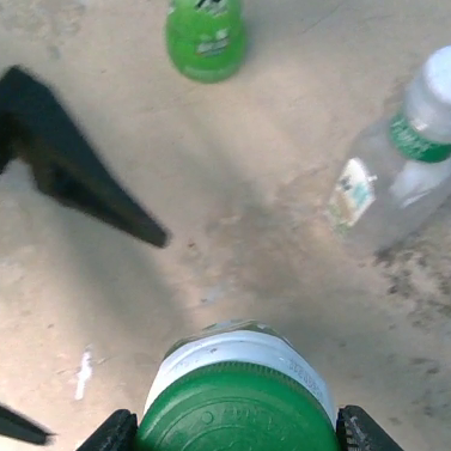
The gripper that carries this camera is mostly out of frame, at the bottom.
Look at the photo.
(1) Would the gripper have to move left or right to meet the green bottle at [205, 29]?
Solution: Left.
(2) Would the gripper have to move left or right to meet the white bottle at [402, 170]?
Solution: Right.
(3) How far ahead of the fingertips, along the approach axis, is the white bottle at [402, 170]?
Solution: Approximately 0.19 metres.
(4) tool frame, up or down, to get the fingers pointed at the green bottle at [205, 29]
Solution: Up.
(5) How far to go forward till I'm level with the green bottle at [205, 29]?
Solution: Approximately 0.33 metres.
